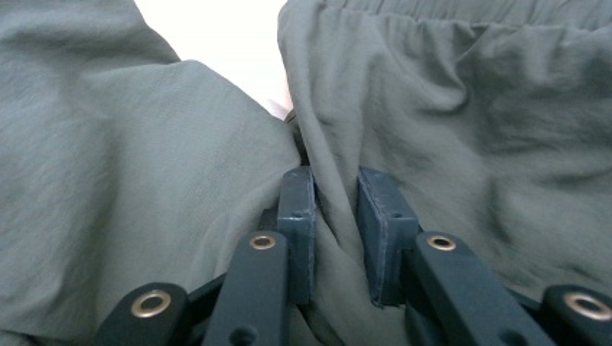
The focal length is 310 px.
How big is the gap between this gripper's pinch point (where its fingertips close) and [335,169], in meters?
0.013

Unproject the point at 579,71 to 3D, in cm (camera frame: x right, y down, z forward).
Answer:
(12.1, -4.5, 13.8)

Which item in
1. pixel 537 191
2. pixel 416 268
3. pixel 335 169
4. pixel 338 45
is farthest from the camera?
pixel 338 45

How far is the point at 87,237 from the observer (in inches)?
4.51

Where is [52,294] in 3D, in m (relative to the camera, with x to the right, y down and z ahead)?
(-0.078, 0.038, 0.097)

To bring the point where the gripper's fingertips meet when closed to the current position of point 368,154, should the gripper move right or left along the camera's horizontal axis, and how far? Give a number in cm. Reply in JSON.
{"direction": "right", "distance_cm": 2.1}

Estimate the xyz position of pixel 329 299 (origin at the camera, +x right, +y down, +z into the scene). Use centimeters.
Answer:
(0.7, 3.4, 8.3)

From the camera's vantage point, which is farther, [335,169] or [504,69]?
[504,69]

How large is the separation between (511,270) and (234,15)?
18.9 centimetres

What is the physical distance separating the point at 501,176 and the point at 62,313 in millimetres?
173

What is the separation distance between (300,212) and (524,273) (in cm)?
9.8

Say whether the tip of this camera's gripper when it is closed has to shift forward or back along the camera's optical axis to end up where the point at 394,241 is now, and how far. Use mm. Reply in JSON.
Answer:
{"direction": "back", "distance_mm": 38}

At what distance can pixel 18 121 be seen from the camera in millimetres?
128

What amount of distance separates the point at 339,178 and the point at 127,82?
126mm

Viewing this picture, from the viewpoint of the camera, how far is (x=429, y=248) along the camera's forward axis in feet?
0.221

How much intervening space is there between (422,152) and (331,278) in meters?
0.083

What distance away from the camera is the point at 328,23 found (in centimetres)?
16.3

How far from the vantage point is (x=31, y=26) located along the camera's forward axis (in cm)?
14.9

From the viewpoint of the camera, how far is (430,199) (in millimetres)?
137

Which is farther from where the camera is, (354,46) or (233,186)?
(354,46)

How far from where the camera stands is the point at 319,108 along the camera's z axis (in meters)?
0.137

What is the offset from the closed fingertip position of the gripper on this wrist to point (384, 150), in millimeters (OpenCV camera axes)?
(28, -17, 35)

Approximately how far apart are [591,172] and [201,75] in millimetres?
186

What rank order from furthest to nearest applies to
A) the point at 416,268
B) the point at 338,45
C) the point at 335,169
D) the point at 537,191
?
the point at 338,45, the point at 537,191, the point at 335,169, the point at 416,268

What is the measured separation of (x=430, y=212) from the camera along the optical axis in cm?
13.4

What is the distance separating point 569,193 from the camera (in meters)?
0.134

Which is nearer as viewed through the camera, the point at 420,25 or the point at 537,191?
the point at 537,191
